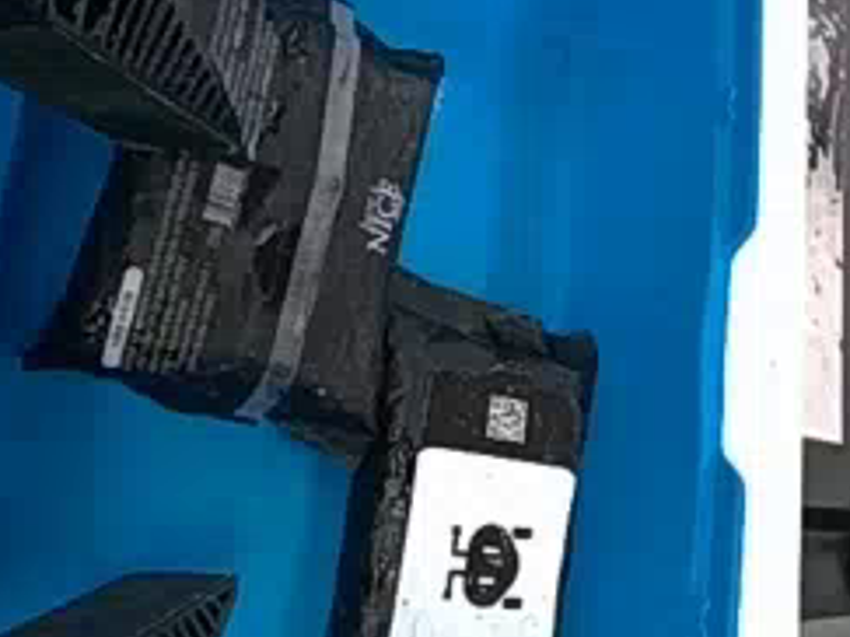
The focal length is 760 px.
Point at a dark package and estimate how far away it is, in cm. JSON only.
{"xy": [445, 617], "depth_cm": 22.8}
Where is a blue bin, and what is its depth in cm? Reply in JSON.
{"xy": [61, 488], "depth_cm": 18.2}
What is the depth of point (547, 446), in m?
0.251
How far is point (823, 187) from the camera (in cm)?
213.5
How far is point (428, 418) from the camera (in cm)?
22.9
